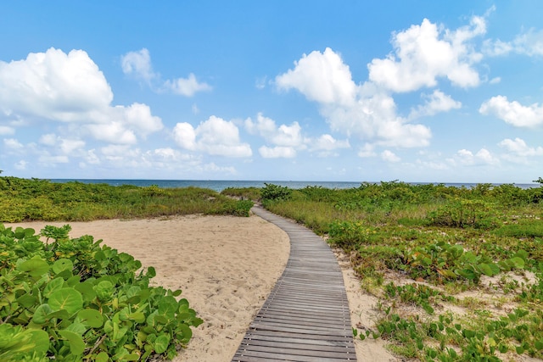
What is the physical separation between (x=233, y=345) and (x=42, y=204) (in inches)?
670

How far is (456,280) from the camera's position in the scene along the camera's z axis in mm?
5754

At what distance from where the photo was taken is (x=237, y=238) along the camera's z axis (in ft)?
33.8

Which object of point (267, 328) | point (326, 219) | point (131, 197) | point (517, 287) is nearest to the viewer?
point (267, 328)

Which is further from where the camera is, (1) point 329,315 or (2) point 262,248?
(2) point 262,248

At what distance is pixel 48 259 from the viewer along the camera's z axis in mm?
2918

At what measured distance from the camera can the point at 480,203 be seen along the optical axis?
36.0 ft

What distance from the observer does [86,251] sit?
3.16 meters

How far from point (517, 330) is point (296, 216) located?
10.6 m

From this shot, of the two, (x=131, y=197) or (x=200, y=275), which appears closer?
(x=200, y=275)

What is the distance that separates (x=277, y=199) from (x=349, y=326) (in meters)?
17.5

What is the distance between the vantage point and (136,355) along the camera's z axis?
2.39 metres

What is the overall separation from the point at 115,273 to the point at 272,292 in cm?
284

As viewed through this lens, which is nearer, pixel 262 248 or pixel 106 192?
pixel 262 248

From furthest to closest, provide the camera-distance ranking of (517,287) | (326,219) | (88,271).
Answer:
1. (326,219)
2. (517,287)
3. (88,271)

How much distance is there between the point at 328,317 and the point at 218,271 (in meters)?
3.32

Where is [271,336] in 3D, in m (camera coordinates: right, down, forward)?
(0.01, 2.18, 3.79)

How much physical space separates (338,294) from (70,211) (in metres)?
16.1

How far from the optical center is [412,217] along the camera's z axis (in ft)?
41.3

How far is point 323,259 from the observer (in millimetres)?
7277

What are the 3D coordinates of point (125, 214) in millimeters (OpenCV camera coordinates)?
(-8707, 2019, 16031)

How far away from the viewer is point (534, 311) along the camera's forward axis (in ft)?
14.0

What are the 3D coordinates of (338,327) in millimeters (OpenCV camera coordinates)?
(995, 2165, 3975)
